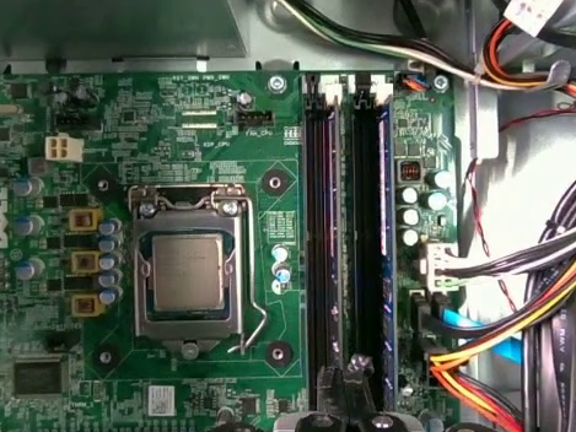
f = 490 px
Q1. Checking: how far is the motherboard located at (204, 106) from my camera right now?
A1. Approx. 21.5 cm

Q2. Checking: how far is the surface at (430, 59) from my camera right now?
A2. Approx. 20.3 cm

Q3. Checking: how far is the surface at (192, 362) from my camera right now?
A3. Approx. 21.8 cm

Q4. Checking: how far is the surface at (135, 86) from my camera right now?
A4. Approx. 21.6 cm

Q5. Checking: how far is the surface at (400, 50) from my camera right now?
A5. Approx. 20.6 cm

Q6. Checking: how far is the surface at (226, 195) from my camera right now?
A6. Approx. 21.3 cm

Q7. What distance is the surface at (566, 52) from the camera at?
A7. Approx. 18.9 cm

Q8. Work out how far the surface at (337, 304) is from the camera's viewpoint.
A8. Approx. 21.2 cm

